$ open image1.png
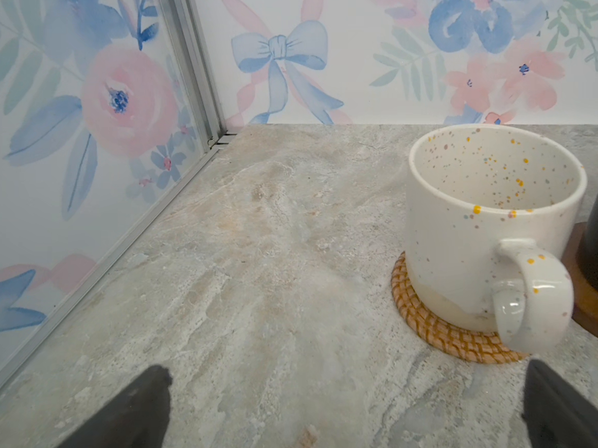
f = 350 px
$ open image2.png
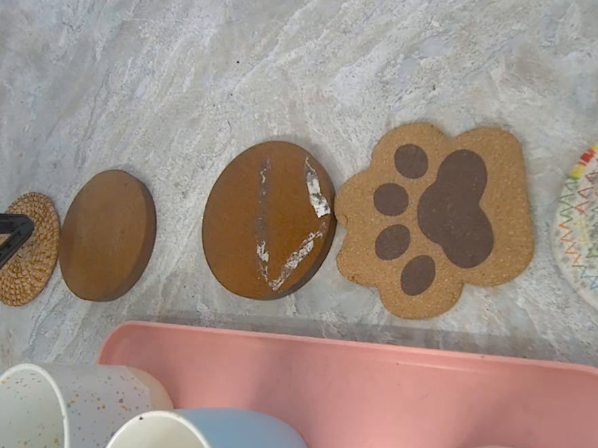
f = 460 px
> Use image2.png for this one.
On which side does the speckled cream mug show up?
left
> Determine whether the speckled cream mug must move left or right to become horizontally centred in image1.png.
left
